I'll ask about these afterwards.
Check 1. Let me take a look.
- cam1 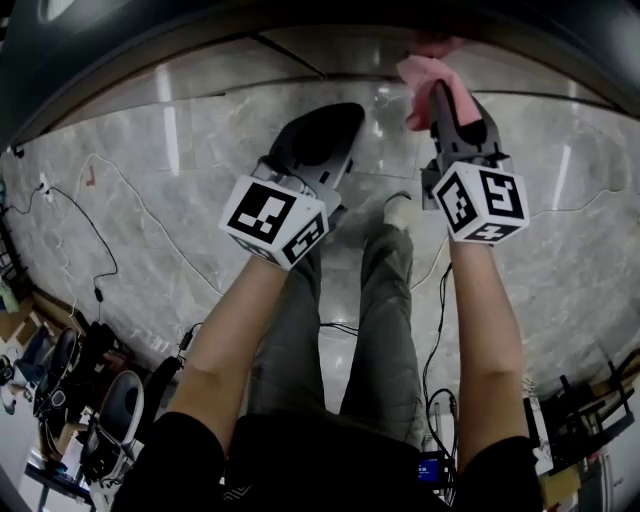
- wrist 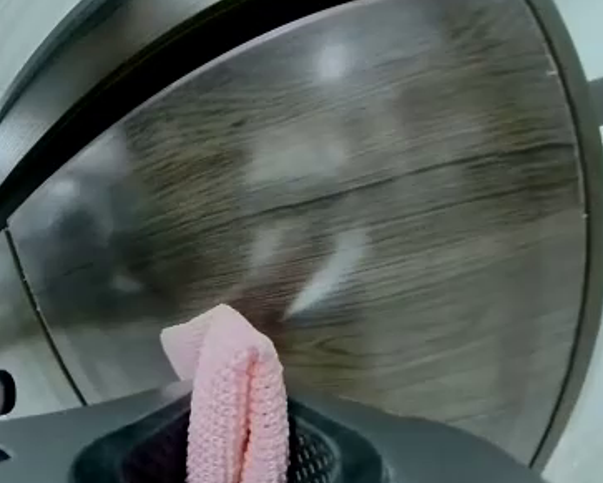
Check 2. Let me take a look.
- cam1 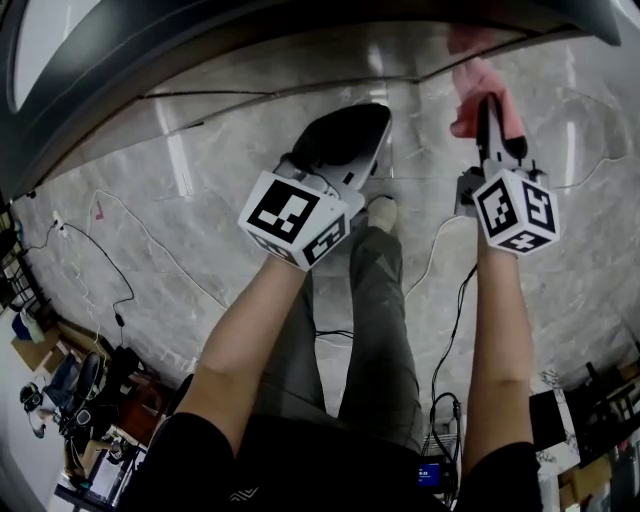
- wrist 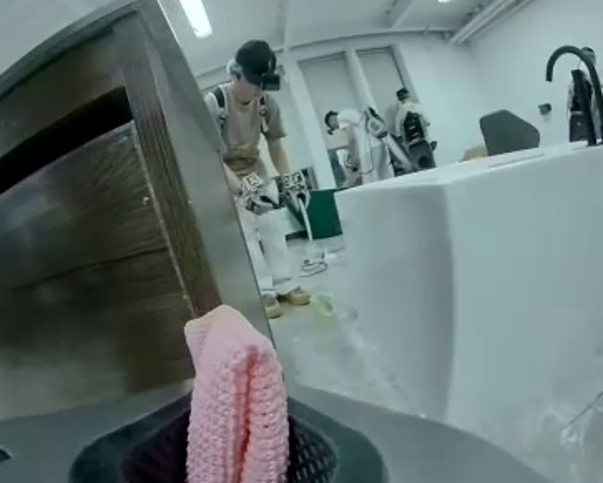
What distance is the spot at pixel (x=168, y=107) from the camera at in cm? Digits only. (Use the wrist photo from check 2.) 13.1
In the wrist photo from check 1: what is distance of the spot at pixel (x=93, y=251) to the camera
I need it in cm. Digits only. 11.1
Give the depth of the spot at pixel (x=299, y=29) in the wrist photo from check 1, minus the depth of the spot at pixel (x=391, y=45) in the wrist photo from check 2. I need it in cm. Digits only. -346.1
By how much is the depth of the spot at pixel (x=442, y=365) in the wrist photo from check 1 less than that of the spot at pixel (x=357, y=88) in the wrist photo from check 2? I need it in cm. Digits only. 350.2
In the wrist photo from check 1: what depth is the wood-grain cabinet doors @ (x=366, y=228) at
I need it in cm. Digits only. 10.1
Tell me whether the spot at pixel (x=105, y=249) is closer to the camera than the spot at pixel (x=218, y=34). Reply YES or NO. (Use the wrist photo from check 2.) YES
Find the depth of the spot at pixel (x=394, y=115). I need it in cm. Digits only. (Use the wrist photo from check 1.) 8.9
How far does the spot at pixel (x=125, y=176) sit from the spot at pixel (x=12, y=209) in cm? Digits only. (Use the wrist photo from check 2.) 10.0
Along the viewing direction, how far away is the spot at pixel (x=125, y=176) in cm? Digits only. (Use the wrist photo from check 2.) 11.7
